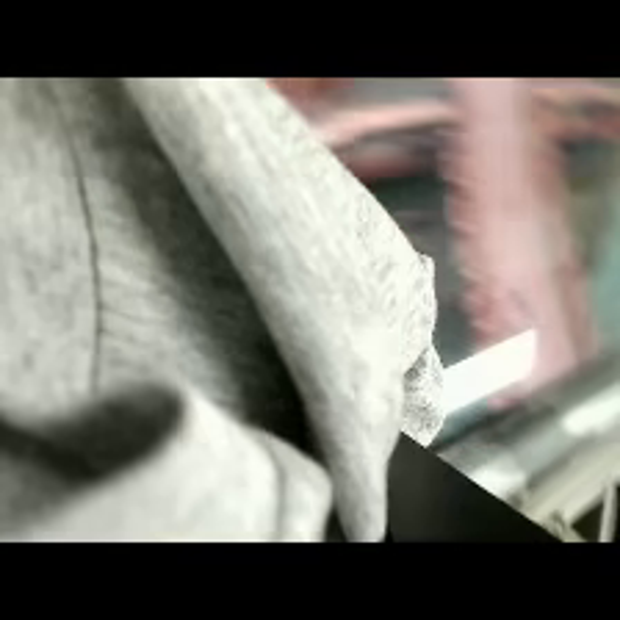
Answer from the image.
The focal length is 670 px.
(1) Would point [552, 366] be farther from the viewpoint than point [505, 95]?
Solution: yes
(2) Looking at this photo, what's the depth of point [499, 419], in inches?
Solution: 22.3 inches
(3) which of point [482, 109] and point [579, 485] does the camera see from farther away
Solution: point [579, 485]
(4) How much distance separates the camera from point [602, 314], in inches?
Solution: 24.1 inches
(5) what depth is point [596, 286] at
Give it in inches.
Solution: 22.8 inches
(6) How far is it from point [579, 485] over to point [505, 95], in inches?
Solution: 16.5 inches
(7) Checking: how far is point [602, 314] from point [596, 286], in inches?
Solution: 1.8 inches
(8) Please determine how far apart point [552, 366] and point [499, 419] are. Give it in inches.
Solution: 3.1 inches
